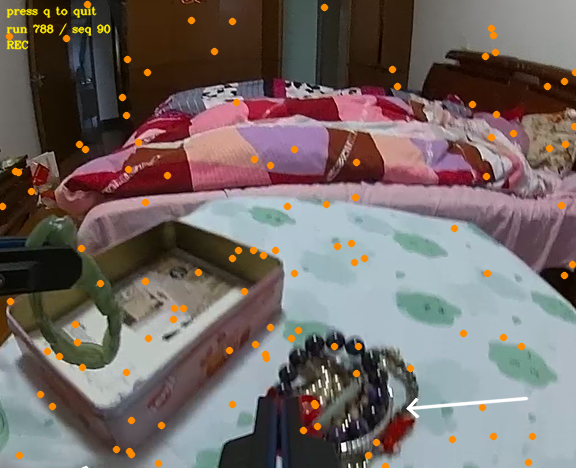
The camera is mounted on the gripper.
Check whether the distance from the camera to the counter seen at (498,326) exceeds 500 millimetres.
No.
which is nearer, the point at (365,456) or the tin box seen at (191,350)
Should be the point at (365,456).
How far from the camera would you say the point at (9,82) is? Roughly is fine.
The point at (9,82) sits about 2192 millimetres away.
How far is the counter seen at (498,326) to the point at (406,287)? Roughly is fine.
That's roughly 103 millimetres.
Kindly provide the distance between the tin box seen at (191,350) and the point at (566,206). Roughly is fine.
I'd say 1537 millimetres.
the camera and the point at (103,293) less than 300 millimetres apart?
Yes.
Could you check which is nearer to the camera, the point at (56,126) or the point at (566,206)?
Should be the point at (566,206).
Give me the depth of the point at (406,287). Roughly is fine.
The depth is 363 millimetres.
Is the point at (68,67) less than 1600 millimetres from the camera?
No.
